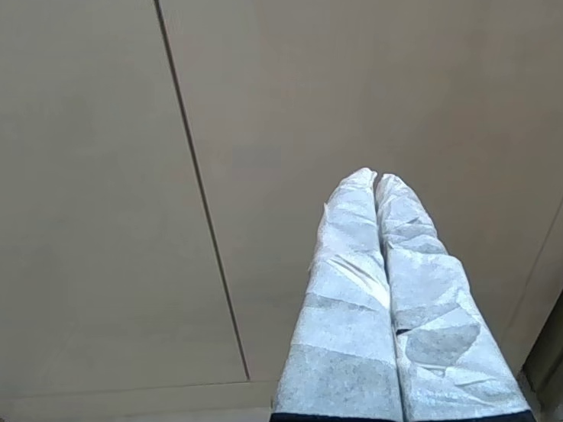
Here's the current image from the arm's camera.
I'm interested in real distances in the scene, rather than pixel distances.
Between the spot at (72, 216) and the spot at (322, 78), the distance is 0.305 m.
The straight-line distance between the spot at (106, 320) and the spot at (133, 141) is 0.312 m.
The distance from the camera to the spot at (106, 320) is 0.684 m.
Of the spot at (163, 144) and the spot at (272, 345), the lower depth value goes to the spot at (163, 144).
